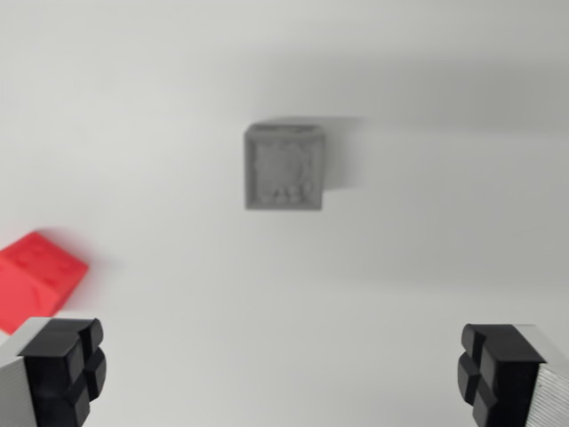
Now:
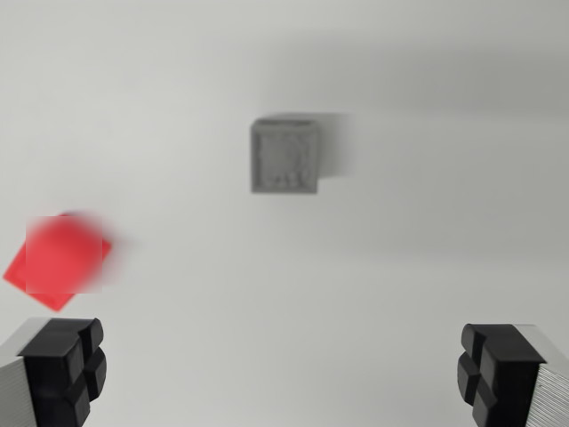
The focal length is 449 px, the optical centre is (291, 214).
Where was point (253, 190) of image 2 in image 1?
[248, 206]
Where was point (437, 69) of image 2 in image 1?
[458, 68]
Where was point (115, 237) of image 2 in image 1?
[91, 257]
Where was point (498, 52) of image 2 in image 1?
[527, 48]
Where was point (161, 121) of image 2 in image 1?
[143, 127]
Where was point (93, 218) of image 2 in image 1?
[67, 236]
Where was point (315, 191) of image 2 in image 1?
[319, 207]
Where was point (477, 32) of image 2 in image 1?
[504, 26]
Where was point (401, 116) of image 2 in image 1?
[416, 121]
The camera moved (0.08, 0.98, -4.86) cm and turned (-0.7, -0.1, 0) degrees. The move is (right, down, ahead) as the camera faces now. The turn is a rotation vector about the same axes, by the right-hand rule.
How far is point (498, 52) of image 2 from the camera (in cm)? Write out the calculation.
Match in image 1: (527, 48)
Lens distortion: small
Corrected for the turn = (527, 48) rotated by (0.7, 0.1, 0) degrees = (529, 42)
Shift in x = 529 - 498 = 31 px
Pixels from centre = 529 - 291 = 238 px
Depth = (focal length × move right - pixels from centre × move ahead) / shift = (449 × 0.08 - 238 × (-4.86)) / 31 = (35.92 - (-1156.68)) / 31 = 1192.6 / 31 = 38.5 cm
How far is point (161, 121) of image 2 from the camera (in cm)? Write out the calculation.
Match in image 1: (143, 127)
Lens distortion: small
Corrected for the turn = (143, 127) rotated by (0.7, 0.1, 0) degrees = (144, 121)
Shift in x = 144 - 161 = -17 px
Pixels from centre = 144 - 291 = -147 px
Depth = (focal length × move right - pixels from centre × move ahead) / shift = (449 × 0.08 - (-147) × (-4.86)) / (-17) = (35.92 - 714.42) / (-17) = -678.5 / (-17) = 39.9 cm
